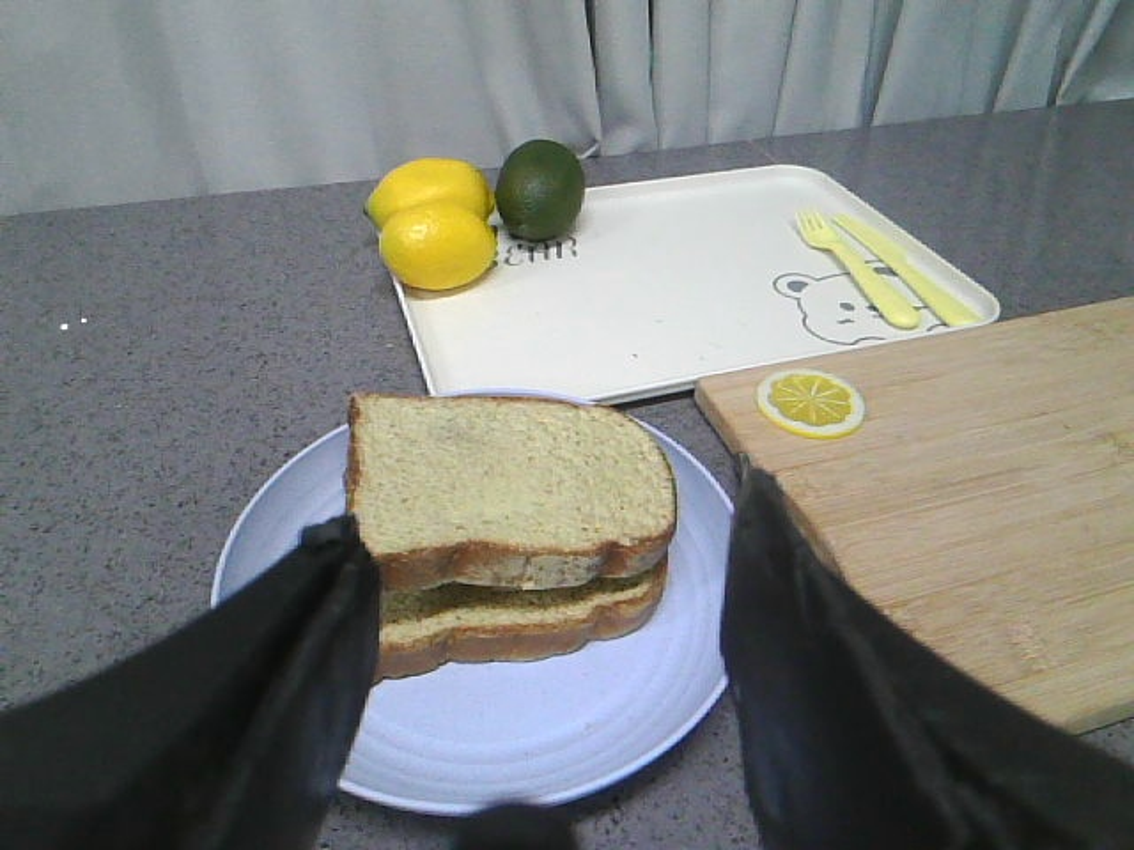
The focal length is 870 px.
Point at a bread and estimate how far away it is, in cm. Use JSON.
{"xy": [498, 491], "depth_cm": 36.0}
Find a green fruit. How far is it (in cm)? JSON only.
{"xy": [541, 186], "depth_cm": 61.7}
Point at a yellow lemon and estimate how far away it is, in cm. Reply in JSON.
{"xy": [438, 247], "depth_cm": 56.2}
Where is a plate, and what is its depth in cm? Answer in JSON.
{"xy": [454, 739], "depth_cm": 33.3}
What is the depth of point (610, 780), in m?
0.294
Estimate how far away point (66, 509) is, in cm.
43.2
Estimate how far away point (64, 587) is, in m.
0.393
